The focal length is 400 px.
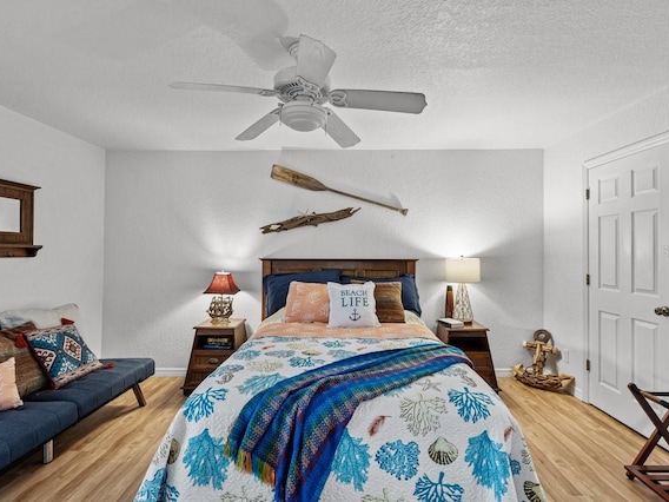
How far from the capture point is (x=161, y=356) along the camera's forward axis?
424 cm

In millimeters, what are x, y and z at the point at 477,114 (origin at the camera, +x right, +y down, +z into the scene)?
(1152, -1094, 3161)

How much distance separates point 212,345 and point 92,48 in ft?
8.39

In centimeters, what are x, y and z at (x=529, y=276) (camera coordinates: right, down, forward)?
(207, 27, 416)

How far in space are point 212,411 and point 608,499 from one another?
83.8 inches

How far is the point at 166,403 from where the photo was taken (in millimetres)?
3491

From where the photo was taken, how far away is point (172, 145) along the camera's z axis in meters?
4.07

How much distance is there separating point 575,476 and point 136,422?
10.1 ft

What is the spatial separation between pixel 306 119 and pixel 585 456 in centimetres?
274

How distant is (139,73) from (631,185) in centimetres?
356

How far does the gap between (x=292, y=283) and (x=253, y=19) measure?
224 centimetres

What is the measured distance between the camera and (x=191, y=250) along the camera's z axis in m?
4.26

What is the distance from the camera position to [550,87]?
8.71 feet

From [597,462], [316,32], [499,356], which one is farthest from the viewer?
[499,356]

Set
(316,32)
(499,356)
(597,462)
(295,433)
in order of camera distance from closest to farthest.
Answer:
(295,433) < (316,32) < (597,462) < (499,356)

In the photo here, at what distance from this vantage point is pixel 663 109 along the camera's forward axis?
8.71 feet

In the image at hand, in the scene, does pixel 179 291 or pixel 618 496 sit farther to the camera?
pixel 179 291

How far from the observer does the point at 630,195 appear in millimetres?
2969

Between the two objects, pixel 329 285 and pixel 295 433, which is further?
pixel 329 285

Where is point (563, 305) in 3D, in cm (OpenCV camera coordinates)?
(223, 53, 381)

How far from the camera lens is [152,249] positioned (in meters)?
4.27

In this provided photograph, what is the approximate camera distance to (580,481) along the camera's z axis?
2.27 metres
